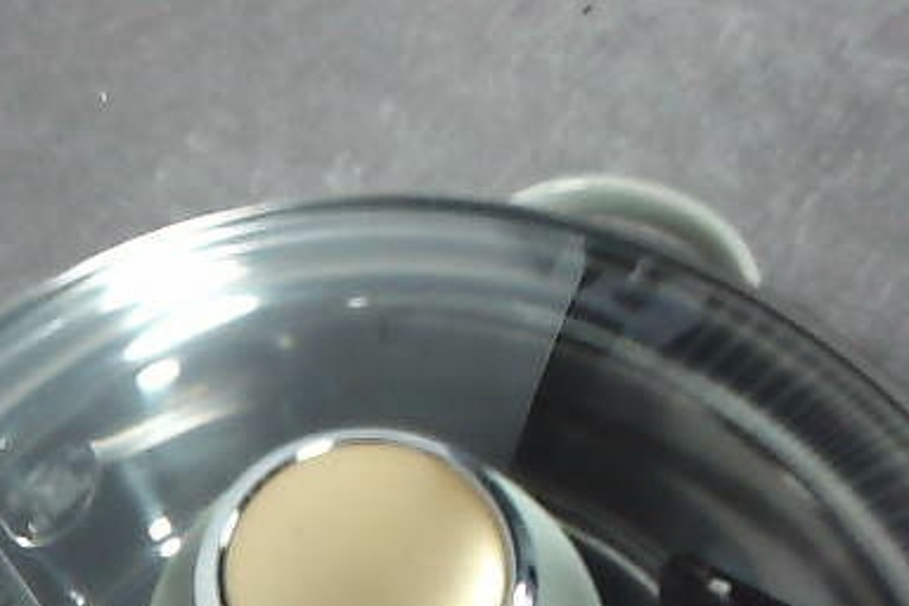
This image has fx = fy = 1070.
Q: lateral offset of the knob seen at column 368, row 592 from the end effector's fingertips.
0.9 centimetres to the right
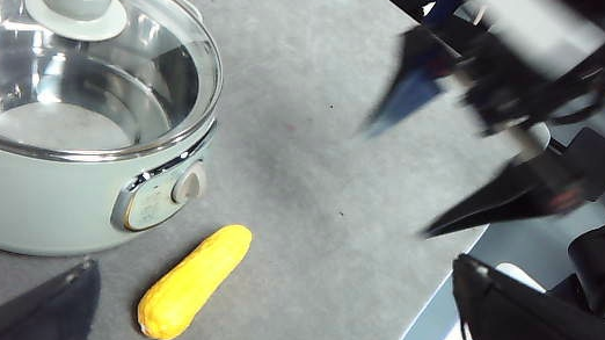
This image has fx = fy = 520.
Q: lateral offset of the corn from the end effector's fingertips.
6.8 centimetres to the left
